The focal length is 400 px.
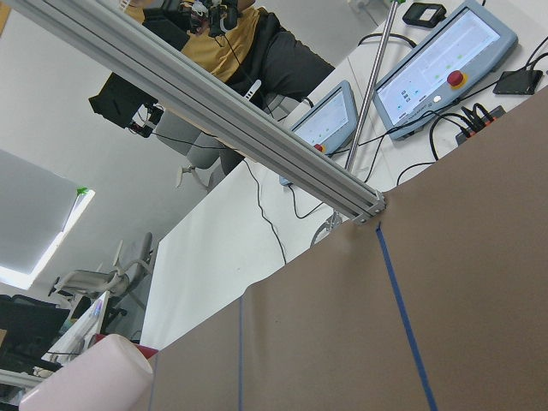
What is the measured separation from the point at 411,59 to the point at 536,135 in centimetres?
47.7

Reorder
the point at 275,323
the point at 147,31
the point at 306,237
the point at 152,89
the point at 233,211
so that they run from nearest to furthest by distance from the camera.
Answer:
1. the point at 147,31
2. the point at 152,89
3. the point at 275,323
4. the point at 306,237
5. the point at 233,211

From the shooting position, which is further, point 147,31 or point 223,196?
point 223,196

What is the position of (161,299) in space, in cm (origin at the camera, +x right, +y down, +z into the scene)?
(-44.7, 37.4, 155.8)

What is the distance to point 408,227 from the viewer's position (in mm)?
637

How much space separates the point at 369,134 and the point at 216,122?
1.789ft

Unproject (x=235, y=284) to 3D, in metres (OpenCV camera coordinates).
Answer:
(-0.119, 0.240, 1.181)

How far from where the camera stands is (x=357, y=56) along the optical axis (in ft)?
3.942

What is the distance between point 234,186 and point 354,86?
58.0 centimetres

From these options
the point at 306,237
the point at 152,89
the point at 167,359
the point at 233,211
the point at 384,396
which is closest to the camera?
the point at 152,89

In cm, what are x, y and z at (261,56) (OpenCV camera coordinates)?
(-5.3, -58.0, 155.0)

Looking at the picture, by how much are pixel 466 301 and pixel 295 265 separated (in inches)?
14.48

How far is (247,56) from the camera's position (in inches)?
62.02

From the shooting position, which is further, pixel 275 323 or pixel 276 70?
pixel 276 70

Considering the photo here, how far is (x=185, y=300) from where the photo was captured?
1394mm

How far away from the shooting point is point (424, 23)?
39.01 inches

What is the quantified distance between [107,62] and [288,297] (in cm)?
53.2

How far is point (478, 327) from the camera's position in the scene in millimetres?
489

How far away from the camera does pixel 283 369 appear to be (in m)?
0.719

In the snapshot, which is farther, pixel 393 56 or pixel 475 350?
pixel 393 56

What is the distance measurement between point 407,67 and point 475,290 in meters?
0.614

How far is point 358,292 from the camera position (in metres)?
0.660

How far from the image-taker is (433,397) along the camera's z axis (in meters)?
0.494
